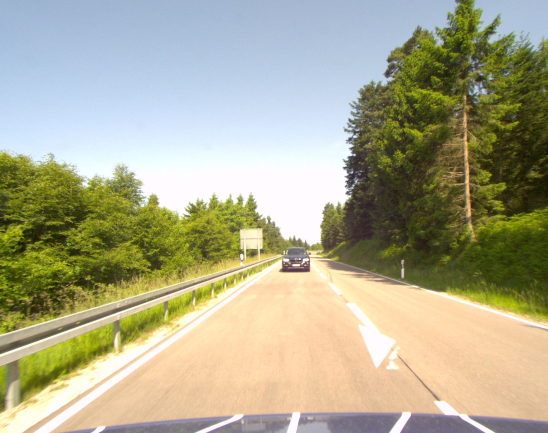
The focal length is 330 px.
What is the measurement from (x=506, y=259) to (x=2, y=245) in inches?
695

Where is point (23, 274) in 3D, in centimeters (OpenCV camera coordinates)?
(-748, 181, 1024)

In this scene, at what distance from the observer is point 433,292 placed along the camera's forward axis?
12.8 meters

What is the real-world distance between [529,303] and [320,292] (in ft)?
22.8

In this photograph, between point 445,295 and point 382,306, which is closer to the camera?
point 382,306

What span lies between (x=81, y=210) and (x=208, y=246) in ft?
68.5

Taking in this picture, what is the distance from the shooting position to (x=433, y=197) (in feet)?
64.2

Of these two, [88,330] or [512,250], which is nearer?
[88,330]

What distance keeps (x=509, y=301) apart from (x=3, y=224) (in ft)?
65.2

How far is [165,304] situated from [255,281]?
377 inches

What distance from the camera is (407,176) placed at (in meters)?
18.0

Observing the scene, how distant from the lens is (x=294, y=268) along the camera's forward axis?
21599 millimetres

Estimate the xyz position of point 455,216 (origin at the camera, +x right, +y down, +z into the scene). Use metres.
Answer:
(9.64, 0.01, 16.59)

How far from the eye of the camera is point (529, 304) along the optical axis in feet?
31.1

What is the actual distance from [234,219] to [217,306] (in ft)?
111

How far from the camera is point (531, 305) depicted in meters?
9.36

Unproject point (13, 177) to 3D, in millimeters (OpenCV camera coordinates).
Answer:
(-9734, -1368, 13263)

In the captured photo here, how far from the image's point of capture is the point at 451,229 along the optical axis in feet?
56.1

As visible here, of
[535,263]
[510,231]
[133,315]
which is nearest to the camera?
[133,315]

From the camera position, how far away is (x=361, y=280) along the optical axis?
697 inches

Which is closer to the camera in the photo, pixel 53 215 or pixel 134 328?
pixel 134 328

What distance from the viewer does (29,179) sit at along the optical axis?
12.8m

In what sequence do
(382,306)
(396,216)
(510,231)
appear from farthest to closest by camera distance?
(396,216)
(510,231)
(382,306)
